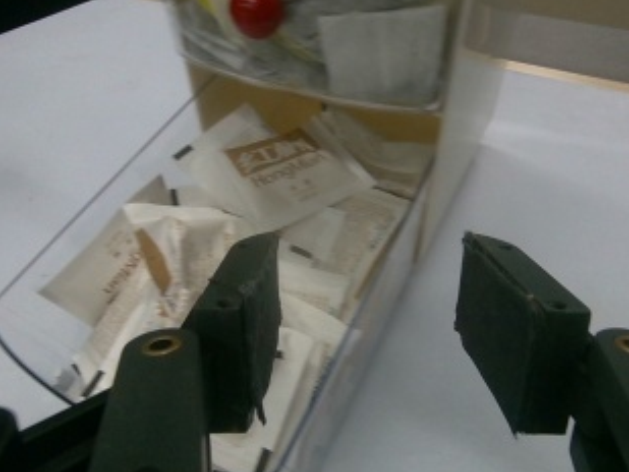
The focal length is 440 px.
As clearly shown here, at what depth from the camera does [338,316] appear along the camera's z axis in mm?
169

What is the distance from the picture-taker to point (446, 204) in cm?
23.4

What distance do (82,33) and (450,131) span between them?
48.0 cm

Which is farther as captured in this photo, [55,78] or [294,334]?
[55,78]

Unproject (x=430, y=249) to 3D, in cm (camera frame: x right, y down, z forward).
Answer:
(6.6, 0.7, 24.8)

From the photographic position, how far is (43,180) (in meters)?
0.313

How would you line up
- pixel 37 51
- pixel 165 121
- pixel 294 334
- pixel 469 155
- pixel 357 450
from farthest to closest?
pixel 37 51 > pixel 165 121 > pixel 469 155 > pixel 357 450 > pixel 294 334

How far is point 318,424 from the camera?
0.162 meters

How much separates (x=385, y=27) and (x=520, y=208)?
0.174 m

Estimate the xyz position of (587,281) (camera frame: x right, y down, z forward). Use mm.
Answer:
(144, 24, 228)

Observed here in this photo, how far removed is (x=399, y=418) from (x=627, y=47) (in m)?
2.039

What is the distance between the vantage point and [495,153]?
1.011 ft

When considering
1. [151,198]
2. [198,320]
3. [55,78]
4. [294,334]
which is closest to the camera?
[198,320]

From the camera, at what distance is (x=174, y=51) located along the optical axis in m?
0.452

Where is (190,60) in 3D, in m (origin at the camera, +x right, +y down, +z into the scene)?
(-0.052, -0.075, 0.189)

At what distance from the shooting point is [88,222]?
18.2 centimetres

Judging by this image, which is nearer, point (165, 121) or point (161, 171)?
point (161, 171)

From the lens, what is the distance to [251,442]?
0.144 metres

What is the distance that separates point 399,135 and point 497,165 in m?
0.125

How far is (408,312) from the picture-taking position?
0.720ft

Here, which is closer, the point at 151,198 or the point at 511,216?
the point at 151,198

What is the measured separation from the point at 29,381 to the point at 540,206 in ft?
0.951

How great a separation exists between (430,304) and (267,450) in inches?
4.47
